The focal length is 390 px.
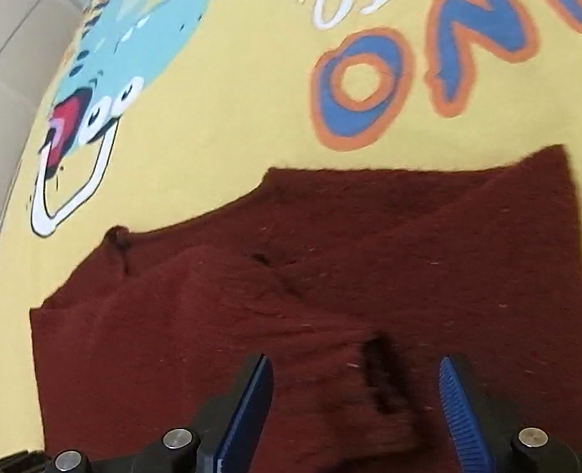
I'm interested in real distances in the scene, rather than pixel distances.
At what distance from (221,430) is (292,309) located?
0.13 meters

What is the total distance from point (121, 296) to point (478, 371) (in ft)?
0.89

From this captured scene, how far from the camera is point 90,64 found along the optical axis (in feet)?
2.40

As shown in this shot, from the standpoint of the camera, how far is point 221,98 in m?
0.36

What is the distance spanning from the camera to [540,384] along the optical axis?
0.441 ft

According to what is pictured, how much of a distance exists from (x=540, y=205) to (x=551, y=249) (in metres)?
0.02

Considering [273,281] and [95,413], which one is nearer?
[273,281]

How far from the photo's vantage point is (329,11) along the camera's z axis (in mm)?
331

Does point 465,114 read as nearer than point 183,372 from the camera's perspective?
Yes

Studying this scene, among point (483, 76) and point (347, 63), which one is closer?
point (483, 76)

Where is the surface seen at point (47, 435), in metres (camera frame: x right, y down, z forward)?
(-0.272, 0.201, 0.321)

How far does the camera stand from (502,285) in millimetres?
155

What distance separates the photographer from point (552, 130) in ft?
0.60

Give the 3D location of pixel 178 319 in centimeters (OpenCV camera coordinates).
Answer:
(-7.9, 5.6, 26.0)

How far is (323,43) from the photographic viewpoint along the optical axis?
0.31 metres

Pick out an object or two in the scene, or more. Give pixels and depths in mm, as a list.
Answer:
- cartoon dino (145,34): 596 mm
- sleeve cuff (367,409): 170 mm
- sweater (431,269): 181 mm

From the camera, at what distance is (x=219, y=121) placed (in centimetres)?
34.6

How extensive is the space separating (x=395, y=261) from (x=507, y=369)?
0.08m
